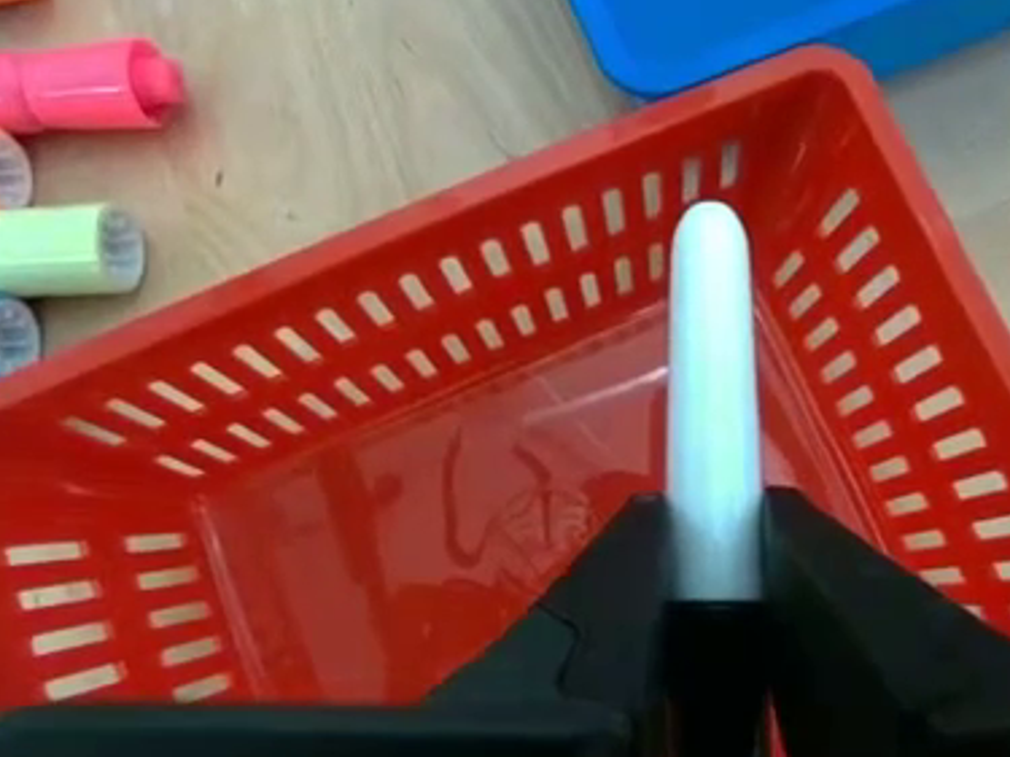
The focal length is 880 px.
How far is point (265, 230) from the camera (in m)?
0.188
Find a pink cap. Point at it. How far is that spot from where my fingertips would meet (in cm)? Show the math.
Where the fingertips would meet: at (701, 525), depth ≈ 10.9 cm
Pink cap: at (95, 87), depth ≈ 17.8 cm
Ahead = object depth - fingertip depth = 17.8 - 10.9 = 6.9 cm
Right of the fingertips ≈ -11.7 cm
Down from the fingertips ≈ -7.8 cm
Distance = √(ahead² + right² + down²) = √(6.9² + (-11.7)² + (-7.8)²) = 15.7 cm
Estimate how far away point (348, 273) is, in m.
0.131
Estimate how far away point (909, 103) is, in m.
0.190
